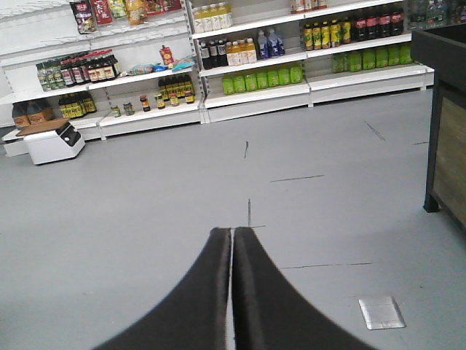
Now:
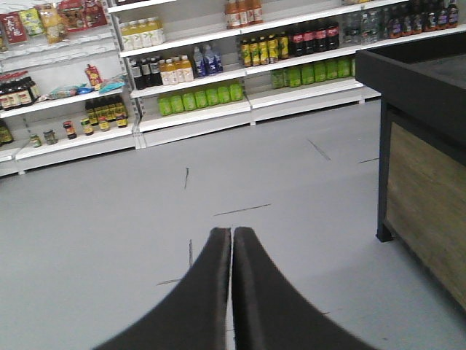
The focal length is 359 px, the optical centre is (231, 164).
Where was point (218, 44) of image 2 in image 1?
[282, 28]
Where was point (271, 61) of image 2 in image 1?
[332, 45]
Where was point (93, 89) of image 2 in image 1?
[167, 67]
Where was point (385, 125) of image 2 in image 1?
[436, 100]
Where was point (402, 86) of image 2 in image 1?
[453, 61]
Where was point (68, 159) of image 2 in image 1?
[142, 129]
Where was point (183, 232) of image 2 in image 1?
[242, 193]
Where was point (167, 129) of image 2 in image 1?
[229, 107]
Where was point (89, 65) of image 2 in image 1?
[163, 46]
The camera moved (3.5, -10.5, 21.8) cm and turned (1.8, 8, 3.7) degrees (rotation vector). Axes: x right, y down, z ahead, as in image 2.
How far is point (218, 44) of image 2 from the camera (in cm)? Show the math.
In image 1: (282, 28)
Lens distortion: small
Corrected for the turn = (282, 28) rotated by (-1.8, -8, -3.7) degrees = (223, 40)
Shift in x = 223 - 218 = 5 px, too small to triangulate
Depth by eye ≈ 302.6 cm
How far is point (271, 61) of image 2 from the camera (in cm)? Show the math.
In image 1: (332, 45)
Lens distortion: small
Corrected for the turn = (332, 45) rotated by (-1.8, -8, -3.7) degrees = (272, 56)
Shift in y = 56 - 61 = -5 px, too small to triangulate
Depth by eye ≈ 287.5 cm
